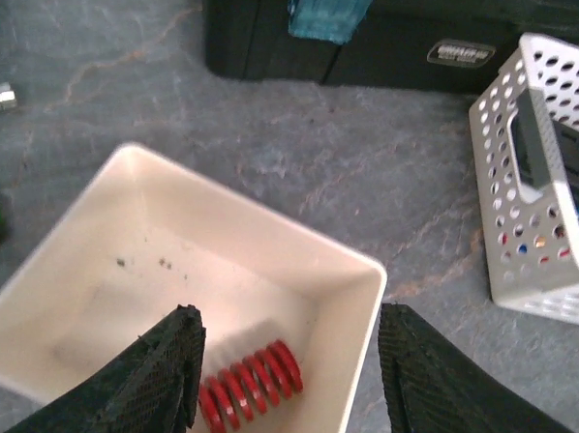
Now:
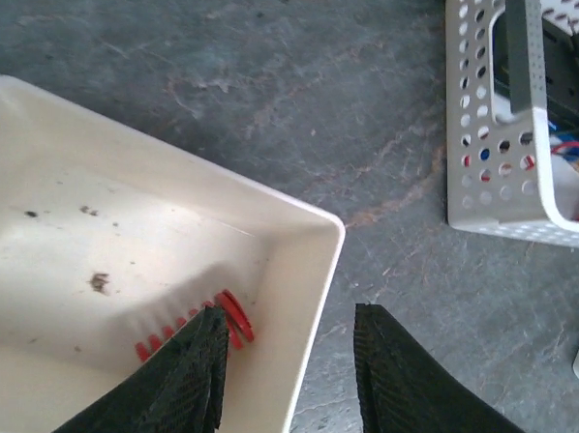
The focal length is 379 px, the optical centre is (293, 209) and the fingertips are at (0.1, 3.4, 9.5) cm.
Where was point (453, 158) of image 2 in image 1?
[490, 238]
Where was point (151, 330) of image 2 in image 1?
[206, 374]
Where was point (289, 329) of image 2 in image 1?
[334, 381]
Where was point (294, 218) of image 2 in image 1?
[339, 270]
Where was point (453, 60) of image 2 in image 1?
[480, 156]
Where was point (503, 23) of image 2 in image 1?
[518, 122]
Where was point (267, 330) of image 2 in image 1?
[314, 386]
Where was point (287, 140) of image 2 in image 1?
[333, 217]
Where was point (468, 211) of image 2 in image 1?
[510, 285]
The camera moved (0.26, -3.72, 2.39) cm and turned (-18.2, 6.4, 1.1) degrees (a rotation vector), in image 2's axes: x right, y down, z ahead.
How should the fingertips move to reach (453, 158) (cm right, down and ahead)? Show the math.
In image 1: (490, 238)
Lens distortion: small
Without the rotation = (490, 238) rotated by (18.2, -6.4, -1.1) degrees = (443, 114)
Shift in y = 114 - 158 = -44 px
Pixels from centre = 114 - 209 = -95 px
Depth = (focal length * move down - pixels from centre * move ahead) / shift = (379 * (-3.72) - (-95) * 2.39) / (-44) = (-1409.88 - (-227.05)) / (-44) = -1182.83 / (-44) = 26.9 cm
Right of the camera = (x - centre x) * depth / focal length = (453 - 293) * 26.9 / 379 = 11.4 cm
Down from the camera = (y - centre y) * depth / focal length = (158 - 209) * 26.9 / 379 = -3.6 cm
From the fingertips = (right, down, depth) - fingertips = (11.4, -3.6, 26.9) - (0.1, 3.4, 9.5) = (11.3, -7.0, 17.4) cm
If I closed now, would that point be between the fingertips? no
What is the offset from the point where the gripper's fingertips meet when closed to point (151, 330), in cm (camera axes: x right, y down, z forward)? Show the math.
In image 1: (206, 374)
Lens distortion: small
Without the rotation = (206, 374) rotated by (18.2, -6.4, -1.1) degrees = (171, 249)
Shift in y = 249 - 330 = -81 px
Pixels from centre = 249 - 209 = 40 px
Depth = (focal length * move down - pixels from centre * move ahead) / shift = (379 * (-3.72) - 40 * 2.39) / (-81) = (-1409.88 - 95.6) / (-81) = -1505.48 / (-81) = 18.6 cm
Right of the camera = (x - centre x) * depth / focal length = (151 - 293) * 18.6 / 379 = -7.0 cm
Down from the camera = (y - centre y) * depth / focal length = (330 - 209) * 18.6 / 379 = 5.9 cm
From the fingertips = (right, down, depth) - fingertips = (-7.0, 5.9, 18.6) - (0.1, 3.4, 9.5) = (-7.1, 2.5, 9.1) cm
If I closed now, would that point be between the fingertips? no
